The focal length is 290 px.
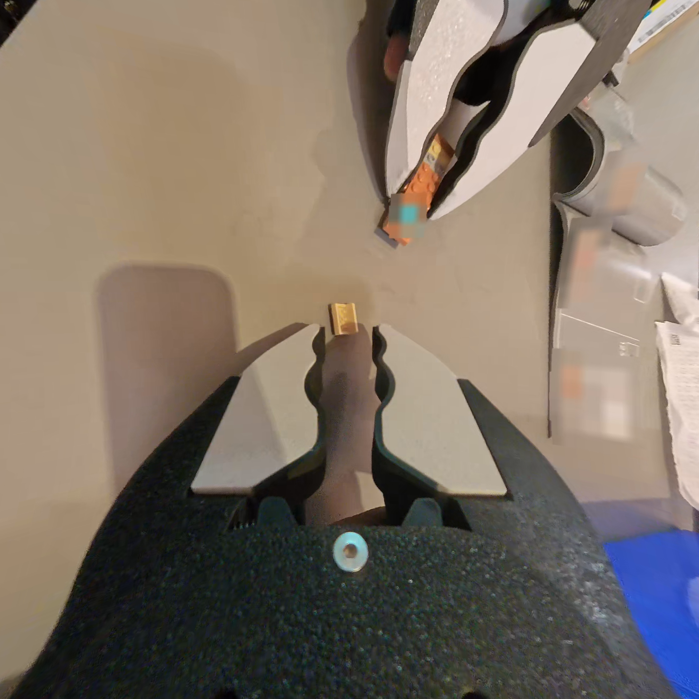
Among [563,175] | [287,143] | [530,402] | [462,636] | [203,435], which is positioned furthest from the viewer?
[563,175]

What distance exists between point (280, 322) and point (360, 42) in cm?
18.1

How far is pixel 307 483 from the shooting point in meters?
0.07

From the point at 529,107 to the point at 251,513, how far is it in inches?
7.83

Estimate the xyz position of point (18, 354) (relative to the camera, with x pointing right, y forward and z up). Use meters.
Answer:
(-0.118, 0.104, -0.002)

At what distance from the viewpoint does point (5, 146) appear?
108 mm

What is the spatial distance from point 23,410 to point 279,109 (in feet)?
0.57

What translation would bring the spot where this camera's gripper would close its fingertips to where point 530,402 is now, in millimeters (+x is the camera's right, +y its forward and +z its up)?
(129, 65, -48)

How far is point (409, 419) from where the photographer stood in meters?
0.08

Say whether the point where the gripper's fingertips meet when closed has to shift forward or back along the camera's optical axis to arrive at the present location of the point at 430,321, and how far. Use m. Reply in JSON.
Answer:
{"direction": "forward", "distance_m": 0.037}

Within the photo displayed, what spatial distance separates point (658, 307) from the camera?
0.984 ft

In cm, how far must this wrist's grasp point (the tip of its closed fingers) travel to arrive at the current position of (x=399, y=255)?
6.4

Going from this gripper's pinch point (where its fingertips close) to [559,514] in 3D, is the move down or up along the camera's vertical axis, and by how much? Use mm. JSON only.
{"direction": "down", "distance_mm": 43}

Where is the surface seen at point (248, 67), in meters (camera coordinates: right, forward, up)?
(-0.051, 0.148, 0.142)

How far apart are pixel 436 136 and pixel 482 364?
0.463ft

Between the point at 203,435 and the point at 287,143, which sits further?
the point at 287,143

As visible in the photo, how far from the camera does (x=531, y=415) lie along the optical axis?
8.20 inches

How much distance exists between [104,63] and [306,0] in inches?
4.63

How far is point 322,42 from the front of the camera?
0.17 m

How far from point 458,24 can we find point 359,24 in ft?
0.31

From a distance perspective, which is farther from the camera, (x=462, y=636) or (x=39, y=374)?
(x=39, y=374)

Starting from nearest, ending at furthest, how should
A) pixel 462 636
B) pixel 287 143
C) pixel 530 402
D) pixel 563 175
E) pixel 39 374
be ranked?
pixel 462 636 → pixel 39 374 → pixel 287 143 → pixel 530 402 → pixel 563 175

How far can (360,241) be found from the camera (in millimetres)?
165

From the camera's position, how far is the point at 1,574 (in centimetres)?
9.7

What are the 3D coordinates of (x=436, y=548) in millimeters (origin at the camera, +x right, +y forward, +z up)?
(15, 50, -34)

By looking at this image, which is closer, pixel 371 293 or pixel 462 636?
pixel 462 636

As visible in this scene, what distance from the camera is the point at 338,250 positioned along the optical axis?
0.16m
